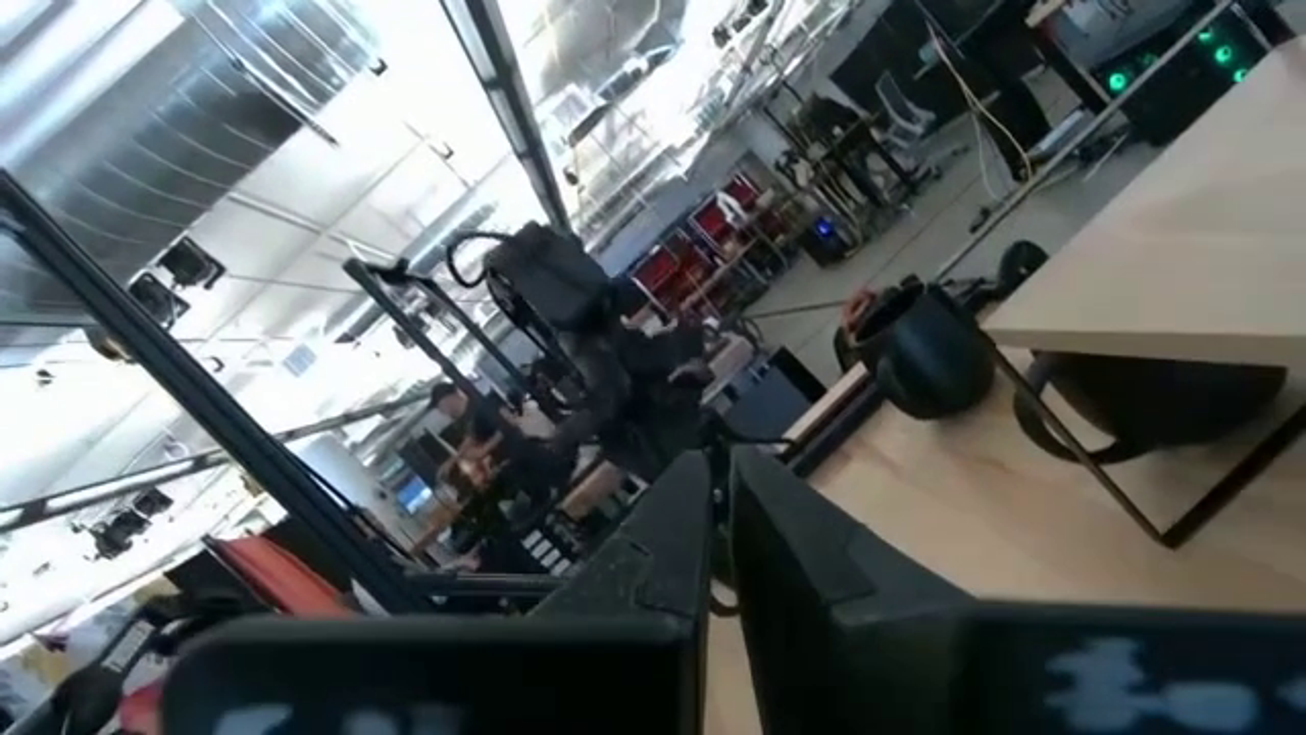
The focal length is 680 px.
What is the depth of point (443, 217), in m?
4.697
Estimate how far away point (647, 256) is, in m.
5.046
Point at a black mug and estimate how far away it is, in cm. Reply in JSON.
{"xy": [931, 366], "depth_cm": 58.4}
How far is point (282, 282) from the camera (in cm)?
401.6
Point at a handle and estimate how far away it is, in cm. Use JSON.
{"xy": [1123, 450], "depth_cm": 37.4}
